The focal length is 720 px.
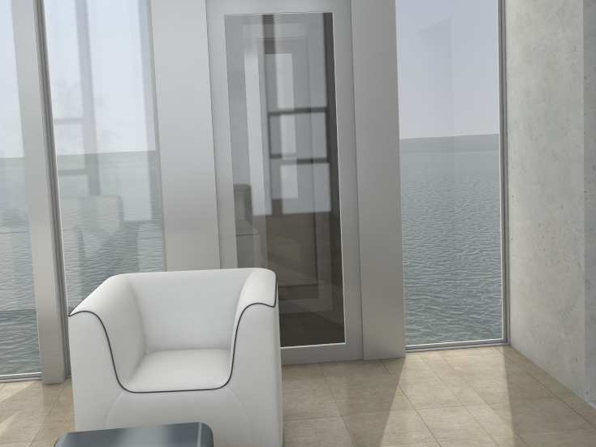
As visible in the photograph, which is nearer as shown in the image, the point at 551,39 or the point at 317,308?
the point at 551,39

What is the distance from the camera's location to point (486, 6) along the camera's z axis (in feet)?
13.6

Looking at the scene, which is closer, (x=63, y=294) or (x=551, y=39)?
(x=551, y=39)

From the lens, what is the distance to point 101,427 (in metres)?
2.86

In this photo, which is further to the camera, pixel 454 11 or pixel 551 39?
pixel 454 11

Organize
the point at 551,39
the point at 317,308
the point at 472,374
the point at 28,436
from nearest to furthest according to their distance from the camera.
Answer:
1. the point at 28,436
2. the point at 551,39
3. the point at 472,374
4. the point at 317,308

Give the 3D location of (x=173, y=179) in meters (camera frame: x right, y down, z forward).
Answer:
(-0.69, -0.24, 3.98)

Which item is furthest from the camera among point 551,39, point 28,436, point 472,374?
point 472,374

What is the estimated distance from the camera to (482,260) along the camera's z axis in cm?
435

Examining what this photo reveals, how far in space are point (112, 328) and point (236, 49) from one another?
1794 mm

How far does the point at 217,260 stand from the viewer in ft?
13.3

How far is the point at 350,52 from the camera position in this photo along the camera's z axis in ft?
13.2

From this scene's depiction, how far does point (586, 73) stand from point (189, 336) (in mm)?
2194

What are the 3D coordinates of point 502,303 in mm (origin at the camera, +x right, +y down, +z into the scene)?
(1235, 480, 4403)

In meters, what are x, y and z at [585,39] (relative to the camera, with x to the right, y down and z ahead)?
(1.32, -0.84, 3.29)

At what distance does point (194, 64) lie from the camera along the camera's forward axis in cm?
391

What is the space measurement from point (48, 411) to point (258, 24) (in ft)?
7.61

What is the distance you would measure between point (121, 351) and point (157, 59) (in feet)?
5.60

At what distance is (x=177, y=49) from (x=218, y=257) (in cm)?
117

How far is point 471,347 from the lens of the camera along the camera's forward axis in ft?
14.4

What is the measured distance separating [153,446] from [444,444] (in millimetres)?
1372

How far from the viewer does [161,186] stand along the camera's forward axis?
3.97 m

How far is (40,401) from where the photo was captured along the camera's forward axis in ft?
12.5
